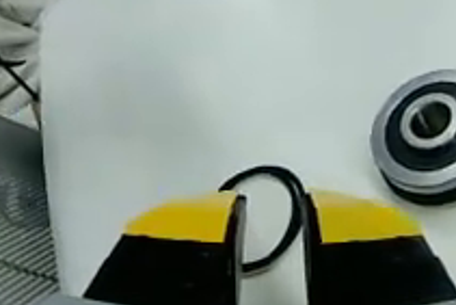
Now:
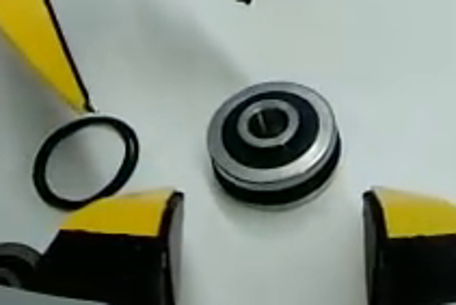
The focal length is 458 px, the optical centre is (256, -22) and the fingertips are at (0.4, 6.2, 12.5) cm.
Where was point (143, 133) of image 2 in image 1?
[301, 168]
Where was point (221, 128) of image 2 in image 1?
[384, 139]
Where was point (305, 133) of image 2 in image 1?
out of view
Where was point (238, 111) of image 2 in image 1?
[397, 116]
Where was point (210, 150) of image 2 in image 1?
[379, 164]
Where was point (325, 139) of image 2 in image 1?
out of view
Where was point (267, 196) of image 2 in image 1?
[451, 194]
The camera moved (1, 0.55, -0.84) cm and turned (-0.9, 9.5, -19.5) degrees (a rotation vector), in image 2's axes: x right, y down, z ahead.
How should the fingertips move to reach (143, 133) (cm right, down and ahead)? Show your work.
Match in image 1: (301, 168)
Lens distortion: too large to triangulate
Depth ≈ 17.0 cm
Right of the camera ≈ -4.5 cm
Down from the camera ≈ 6.1 cm
From the fingertips = (right, down, depth) - fingertips = (-4.5, 6.1, 17.0) - (0.4, 6.2, 12.5) = (-4.9, -0.1, 4.5) cm
Between the fingers? no
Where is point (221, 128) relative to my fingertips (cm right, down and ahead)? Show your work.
Match in image 1: (384, 139)
Lens distortion: too large to triangulate
Depth ≈ 14.4 cm
Right of the camera ≈ -1.2 cm
Down from the camera ≈ 4.9 cm
From the fingertips = (right, down, depth) - fingertips = (-1.2, 4.9, 14.4) - (0.4, 6.2, 12.5) = (-1.6, -1.3, 1.9) cm
Between the fingers? no
